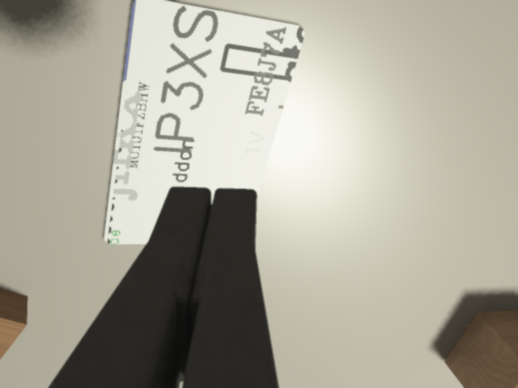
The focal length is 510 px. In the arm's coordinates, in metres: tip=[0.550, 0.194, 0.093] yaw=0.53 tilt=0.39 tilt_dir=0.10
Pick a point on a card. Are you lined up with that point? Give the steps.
Card: at (194, 107)
Going straight down, the gripper lands at: (165, 113)
Offset right in the image ~ 0.010 m
Offset up in the image ~ 0.001 m
Image right, in the arm's axes = (cos(yaw), sin(yaw)) = (cos(0.53), sin(0.53)) = (0.863, 0.506)
Image up, in the arm's axes = (-sin(yaw), cos(yaw)) = (-0.506, 0.863)
Move = offset right * image right + offset up * image up = 0.010 * (0.863, 0.506) + 0.001 * (-0.506, 0.863) = (0.008, 0.006) m
New position = tip + move = (0.550, 0.194) + (0.008, 0.006) = (0.558, 0.200) m
Length of the move = sqrt(0.008**2 + 0.006**2) = 0.010 m
Lined up (within 0.02 m)? 0.010 < 0.02, so yes
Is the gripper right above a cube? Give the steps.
Cube: at (487, 352)
Going straight down, the gripper lands at: (165, 113)
Offset right in the image ~ 0.167 m
Offset up in the image ~ -0.162 m
Image right, in the arm's axes = (cos(yaw), sin(yaw)) = (cos(0.53), sin(0.53)) = (0.863, 0.506)
Image up, in the arm's axes = (-sin(yaw), cos(yaw)) = (-0.506, 0.863)
Move = offset right * image right + offset up * image up = 0.167 * (0.863, 0.506) + (-0.162) * (-0.506, 0.863) = (0.226, -0.055) m
New position = tip + move = (0.550, 0.194) + (0.226, -0.055) = (0.776, 0.139) m
Length of the move = sqrt(0.226**2 + (-0.055)**2) = 0.233 m
Lined up (within 0.02 m)? 0.233 >= 0.02, so no
